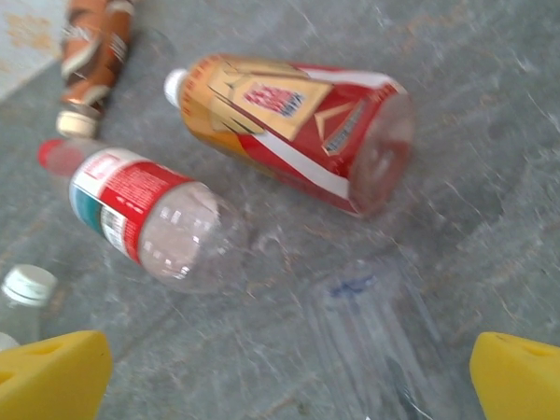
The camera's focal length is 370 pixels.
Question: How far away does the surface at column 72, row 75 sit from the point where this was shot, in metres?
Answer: That's 0.362 m.

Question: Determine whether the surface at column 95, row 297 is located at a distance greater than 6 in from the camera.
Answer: yes

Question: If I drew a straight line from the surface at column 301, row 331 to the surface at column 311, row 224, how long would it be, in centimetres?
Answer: approx 6.6 cm

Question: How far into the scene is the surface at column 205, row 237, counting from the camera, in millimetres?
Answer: 208 mm, roughly.

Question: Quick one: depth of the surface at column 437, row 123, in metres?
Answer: Around 0.220 m.

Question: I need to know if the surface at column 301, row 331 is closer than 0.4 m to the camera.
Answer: yes

